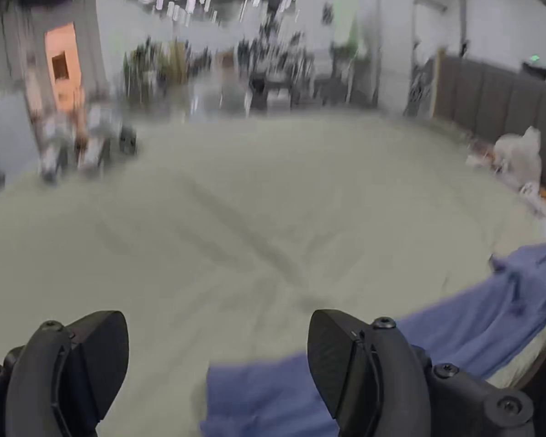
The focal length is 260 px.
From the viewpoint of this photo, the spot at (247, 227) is 45.8 centimeters away.
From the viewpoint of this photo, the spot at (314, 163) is 68.2 centimeters away.
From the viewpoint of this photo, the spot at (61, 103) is 486.4 centimeters away.
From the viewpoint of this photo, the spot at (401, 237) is 43.9 centimeters away.
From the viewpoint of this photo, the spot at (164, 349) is 26.4 centimeters away.
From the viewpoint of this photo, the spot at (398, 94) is 275.2 centimeters away.
